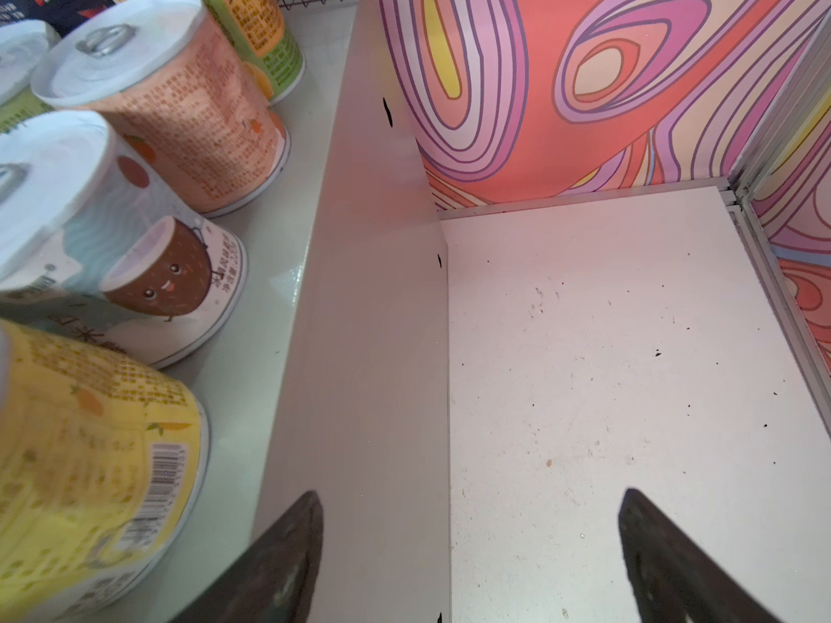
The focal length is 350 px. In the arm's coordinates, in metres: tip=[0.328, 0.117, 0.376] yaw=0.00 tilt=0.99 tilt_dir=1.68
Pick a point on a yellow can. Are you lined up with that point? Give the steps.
Yellow can: pixel (95, 427)
Going straight down, the gripper lands at: (513, 515)
Offset right in the image: about -0.102 m
Offset up in the image: about 0.020 m
Image right, in the arm's axes = (cos(yaw), sin(yaw)) = (cos(0.00), sin(0.00)) = (1.000, 0.000)
Image up, in the arm's axes = (-sin(yaw), cos(yaw)) = (0.000, 1.000)
Move = offset right * image right + offset up * image up = -0.102 * (1.000, 0.000) + 0.020 * (0.000, 1.000) = (-0.102, 0.020) m
Target = tip + move = (0.328, 0.117) + (-0.102, 0.020) = (0.226, 0.137) m
Length of the move = sqrt((-0.102)^2 + 0.020^2) = 0.104 m
Lined up (within 0.02 m)? 0.104 >= 0.02, so no
